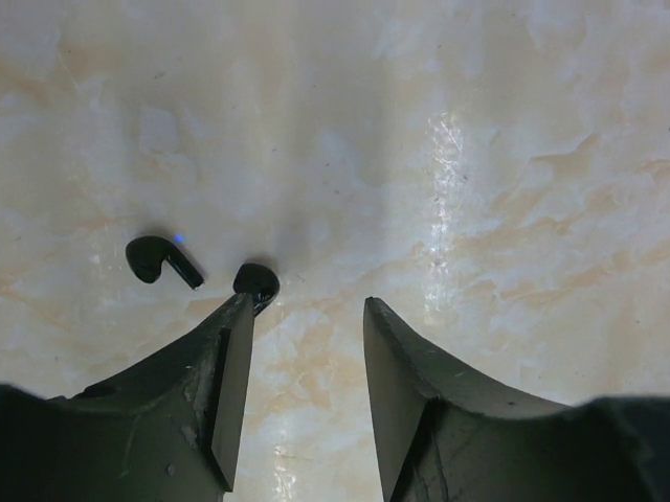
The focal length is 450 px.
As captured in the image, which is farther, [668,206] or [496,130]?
[668,206]

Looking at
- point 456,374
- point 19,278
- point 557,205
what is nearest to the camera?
point 456,374

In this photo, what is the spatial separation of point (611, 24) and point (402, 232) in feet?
0.35

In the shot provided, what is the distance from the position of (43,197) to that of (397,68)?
0.14m

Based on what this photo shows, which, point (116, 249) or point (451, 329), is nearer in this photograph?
point (116, 249)

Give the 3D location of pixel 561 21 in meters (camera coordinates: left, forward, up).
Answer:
(-0.082, 0.168, 0.083)

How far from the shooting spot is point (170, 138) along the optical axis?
0.16m

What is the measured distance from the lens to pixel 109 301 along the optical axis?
0.18 m

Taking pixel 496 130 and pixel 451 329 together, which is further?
pixel 451 329

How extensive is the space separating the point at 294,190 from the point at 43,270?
103 millimetres

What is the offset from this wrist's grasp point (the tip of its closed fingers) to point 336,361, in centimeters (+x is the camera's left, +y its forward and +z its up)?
(-1.1, 5.4, -3.0)

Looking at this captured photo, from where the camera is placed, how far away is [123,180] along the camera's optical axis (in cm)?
16.2

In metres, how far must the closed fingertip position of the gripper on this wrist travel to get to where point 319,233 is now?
0.04

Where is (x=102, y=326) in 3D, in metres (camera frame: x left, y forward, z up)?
(0.096, 0.179, -0.031)

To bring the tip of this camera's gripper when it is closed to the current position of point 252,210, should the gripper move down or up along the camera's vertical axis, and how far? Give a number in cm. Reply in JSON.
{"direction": "up", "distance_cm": 3.5}

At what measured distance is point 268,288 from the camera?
0.18 metres

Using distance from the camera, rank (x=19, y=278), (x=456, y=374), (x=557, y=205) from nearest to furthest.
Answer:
(x=456, y=374), (x=19, y=278), (x=557, y=205)

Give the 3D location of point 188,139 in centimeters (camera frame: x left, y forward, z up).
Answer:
(5.3, 16.1, 4.0)

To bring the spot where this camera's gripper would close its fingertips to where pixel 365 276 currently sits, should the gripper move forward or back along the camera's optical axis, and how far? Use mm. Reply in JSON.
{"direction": "forward", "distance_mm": 42}

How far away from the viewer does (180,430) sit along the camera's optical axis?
6.4 cm

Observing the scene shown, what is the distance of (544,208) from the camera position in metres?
0.19

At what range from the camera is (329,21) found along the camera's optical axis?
0.510 feet

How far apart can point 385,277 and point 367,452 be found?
9.4 centimetres

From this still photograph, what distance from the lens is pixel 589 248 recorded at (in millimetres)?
203

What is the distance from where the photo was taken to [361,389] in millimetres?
210

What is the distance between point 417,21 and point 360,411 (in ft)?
0.55

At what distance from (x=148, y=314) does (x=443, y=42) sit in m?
0.15
